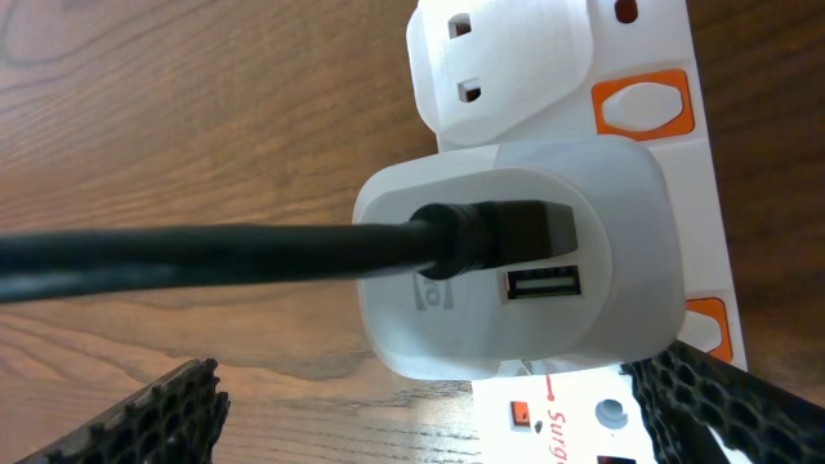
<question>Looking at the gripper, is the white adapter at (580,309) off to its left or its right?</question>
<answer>Right</answer>
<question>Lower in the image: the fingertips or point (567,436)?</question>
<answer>Point (567,436)</answer>
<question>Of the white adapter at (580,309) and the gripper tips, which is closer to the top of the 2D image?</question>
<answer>The white adapter at (580,309)</answer>
